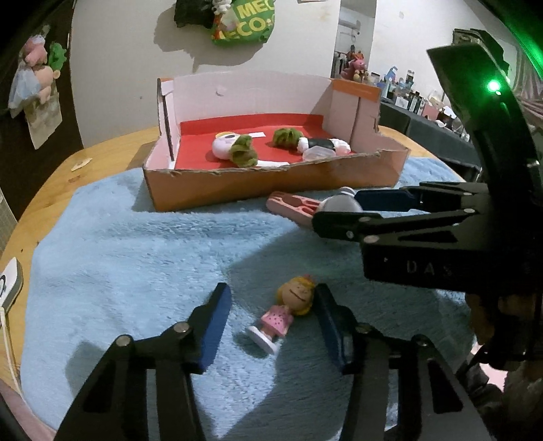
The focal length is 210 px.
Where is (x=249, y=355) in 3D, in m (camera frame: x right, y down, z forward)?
(-0.012, 0.066, 0.099)

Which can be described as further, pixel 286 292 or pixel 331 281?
pixel 331 281

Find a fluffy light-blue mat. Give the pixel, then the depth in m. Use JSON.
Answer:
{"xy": [129, 271], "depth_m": 0.126}

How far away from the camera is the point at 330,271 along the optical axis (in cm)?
14.0

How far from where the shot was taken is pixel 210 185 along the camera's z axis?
0.153 meters

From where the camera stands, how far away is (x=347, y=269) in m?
0.142

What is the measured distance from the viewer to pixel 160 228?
0.512 feet

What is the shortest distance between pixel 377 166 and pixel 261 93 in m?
0.235

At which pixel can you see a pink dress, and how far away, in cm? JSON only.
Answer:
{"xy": [288, 310], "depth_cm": 11.0}

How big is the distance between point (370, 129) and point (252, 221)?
0.229m

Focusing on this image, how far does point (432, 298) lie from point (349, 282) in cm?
7.6

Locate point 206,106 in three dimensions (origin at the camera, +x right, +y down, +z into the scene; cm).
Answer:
(-10.8, -21.2, 28.3)

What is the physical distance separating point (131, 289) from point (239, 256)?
0.082m

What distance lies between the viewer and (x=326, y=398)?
8.3 centimetres

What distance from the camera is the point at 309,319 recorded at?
0.116 metres

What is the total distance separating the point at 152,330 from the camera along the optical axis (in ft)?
0.329

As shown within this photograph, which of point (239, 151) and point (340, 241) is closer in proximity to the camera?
point (340, 241)

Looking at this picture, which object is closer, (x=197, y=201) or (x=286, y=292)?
(x=286, y=292)

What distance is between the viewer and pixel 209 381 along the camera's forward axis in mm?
86
